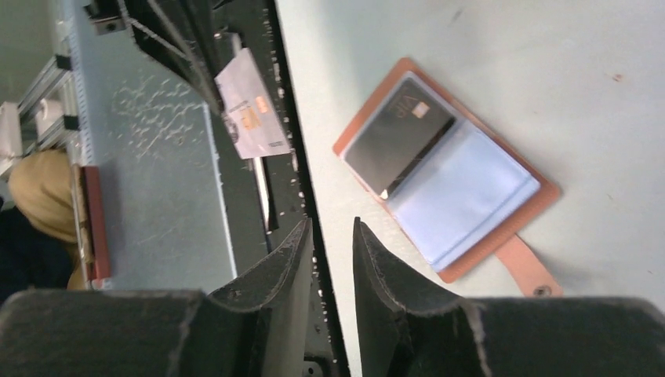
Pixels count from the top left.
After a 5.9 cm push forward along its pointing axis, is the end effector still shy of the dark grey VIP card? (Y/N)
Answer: Y
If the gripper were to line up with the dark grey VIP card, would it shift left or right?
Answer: right
